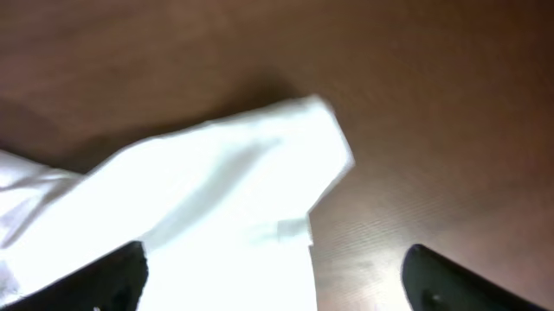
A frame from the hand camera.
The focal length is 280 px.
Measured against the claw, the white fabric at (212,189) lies left.
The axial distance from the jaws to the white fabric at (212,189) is 0.153 m.
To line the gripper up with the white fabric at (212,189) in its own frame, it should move 0.059 m left and 0.068 m down.
